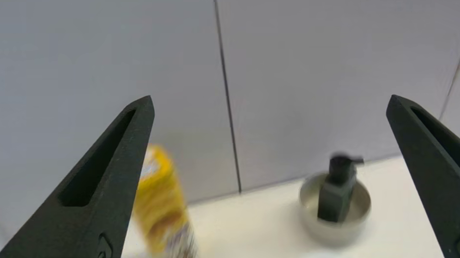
[request] I need the actual distance from the bottle near (337,190) to the bowl near (336,227), not the on-screen one. Give it in centimeters. No need to be exact. Format: JSON
[reply] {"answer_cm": 7}
[request] What's the physical length of the bottle, in centimeters? No need to be exact. Format: JSON
[reply] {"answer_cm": 11}
[request] Ignore everything else; how wide is the bottle, in centimeters? No need to be exact. Format: JSON
[reply] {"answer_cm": 5}
